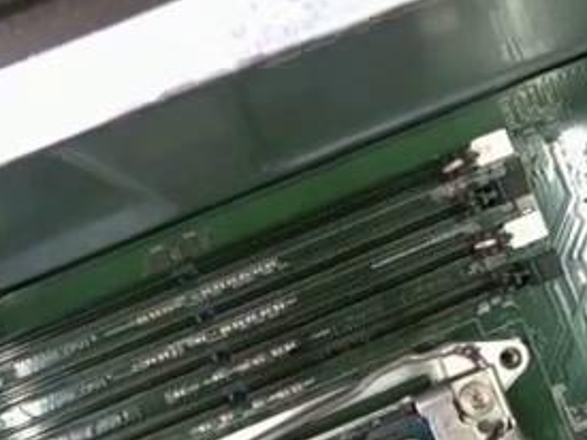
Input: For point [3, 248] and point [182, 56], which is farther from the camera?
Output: point [3, 248]
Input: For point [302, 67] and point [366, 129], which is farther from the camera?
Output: point [366, 129]
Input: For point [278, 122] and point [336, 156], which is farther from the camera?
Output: point [336, 156]
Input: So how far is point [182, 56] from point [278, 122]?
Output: about 3 inches
